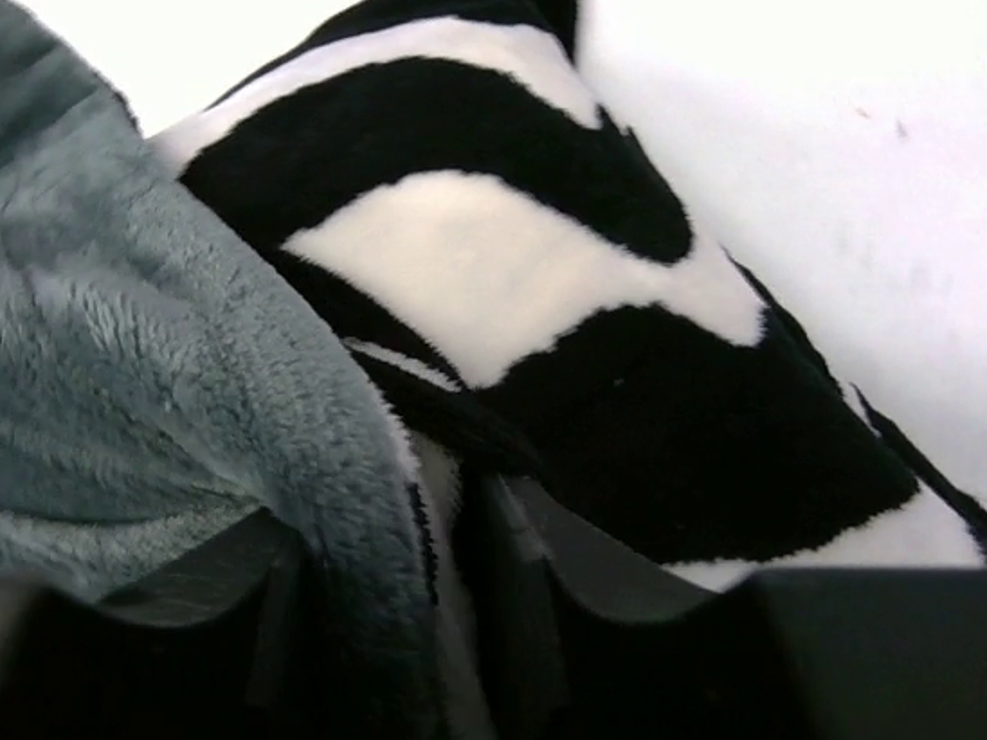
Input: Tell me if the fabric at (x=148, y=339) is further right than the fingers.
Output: no
